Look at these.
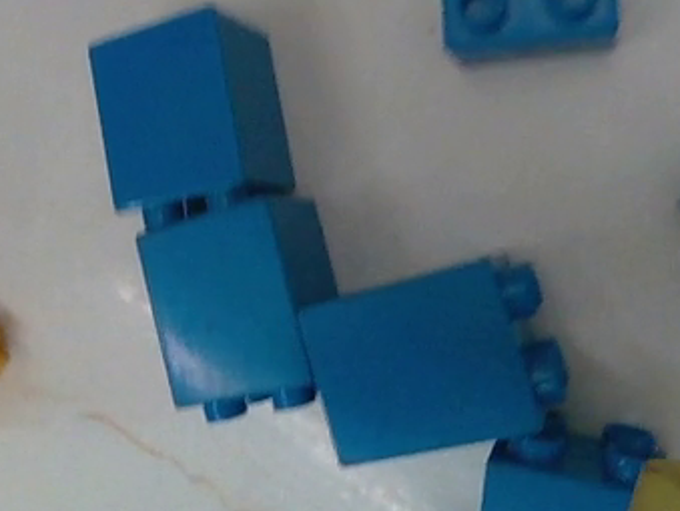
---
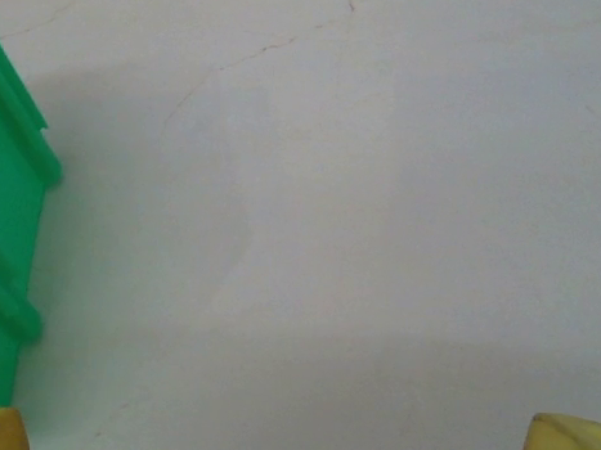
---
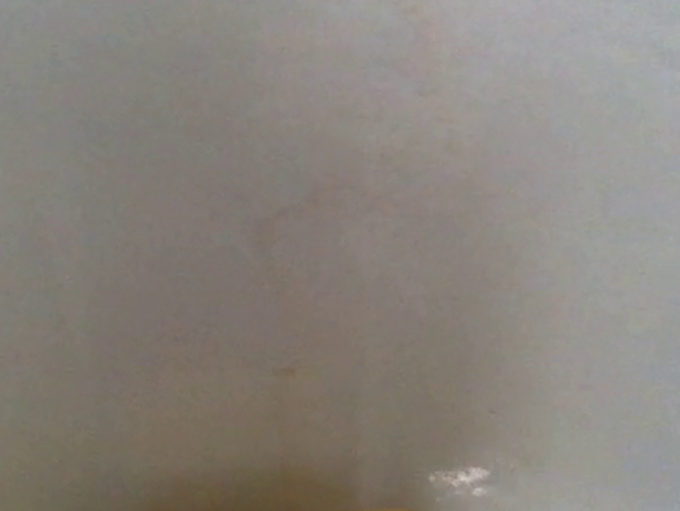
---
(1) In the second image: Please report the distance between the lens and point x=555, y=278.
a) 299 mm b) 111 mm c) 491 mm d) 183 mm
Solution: d) 183 mm
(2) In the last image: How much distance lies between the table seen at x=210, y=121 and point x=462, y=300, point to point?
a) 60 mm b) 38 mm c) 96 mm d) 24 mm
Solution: b) 38 mm
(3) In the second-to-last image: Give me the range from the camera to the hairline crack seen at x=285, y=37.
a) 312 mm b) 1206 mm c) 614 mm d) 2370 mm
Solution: a) 312 mm
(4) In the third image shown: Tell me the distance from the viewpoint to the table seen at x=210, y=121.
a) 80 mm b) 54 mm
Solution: a) 80 mm
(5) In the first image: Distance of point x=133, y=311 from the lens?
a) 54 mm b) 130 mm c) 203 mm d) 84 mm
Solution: c) 203 mm
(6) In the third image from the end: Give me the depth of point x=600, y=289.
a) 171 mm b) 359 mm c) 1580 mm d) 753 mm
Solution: a) 171 mm
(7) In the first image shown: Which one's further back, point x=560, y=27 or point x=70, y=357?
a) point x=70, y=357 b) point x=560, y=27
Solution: a) point x=70, y=357
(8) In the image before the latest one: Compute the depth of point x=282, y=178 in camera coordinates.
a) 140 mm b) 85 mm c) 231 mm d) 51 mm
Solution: c) 231 mm
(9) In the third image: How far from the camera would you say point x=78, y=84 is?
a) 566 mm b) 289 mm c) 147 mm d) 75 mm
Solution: d) 75 mm
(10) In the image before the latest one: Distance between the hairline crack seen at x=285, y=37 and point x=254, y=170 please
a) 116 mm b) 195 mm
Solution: a) 116 mm
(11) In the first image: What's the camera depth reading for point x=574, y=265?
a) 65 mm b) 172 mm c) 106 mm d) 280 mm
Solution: b) 172 mm
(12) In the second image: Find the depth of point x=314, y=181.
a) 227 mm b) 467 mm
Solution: a) 227 mm
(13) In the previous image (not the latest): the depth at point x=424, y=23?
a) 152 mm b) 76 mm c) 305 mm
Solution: c) 305 mm
